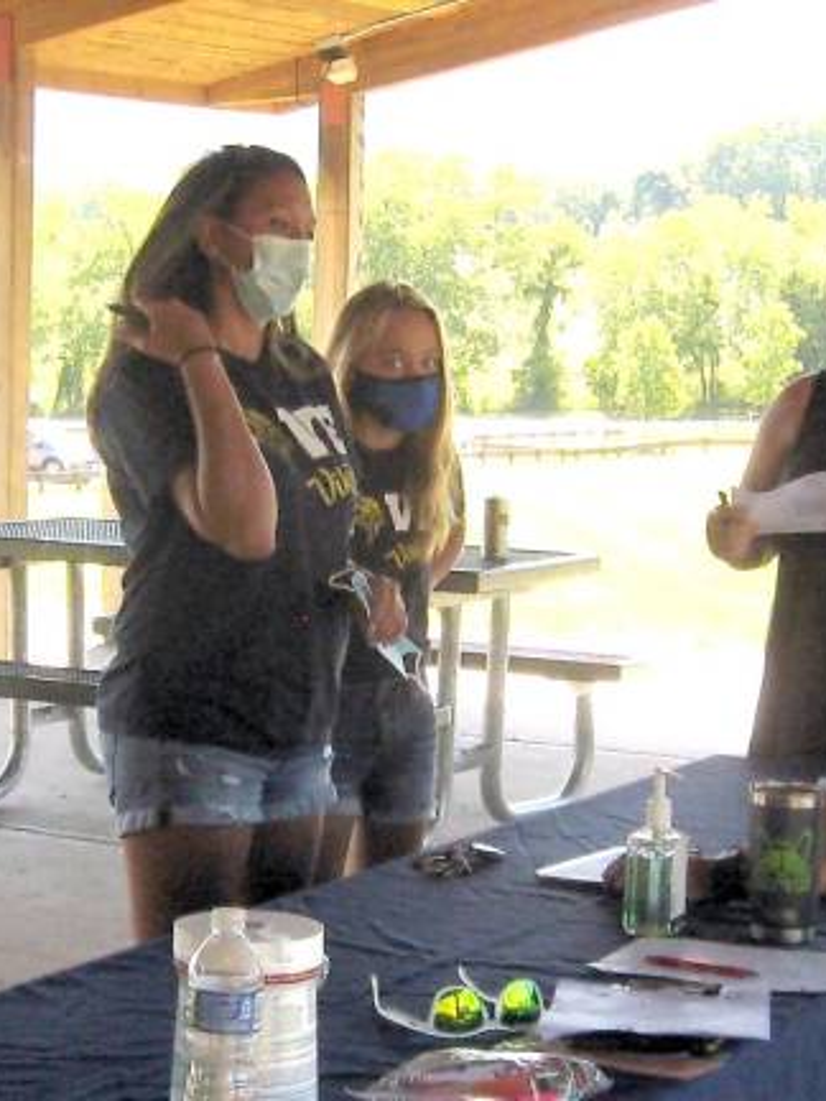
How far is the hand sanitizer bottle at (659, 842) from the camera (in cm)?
190.6
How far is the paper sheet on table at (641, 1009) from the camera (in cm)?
163.2
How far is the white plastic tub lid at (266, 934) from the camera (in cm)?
138.8
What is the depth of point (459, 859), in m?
2.158
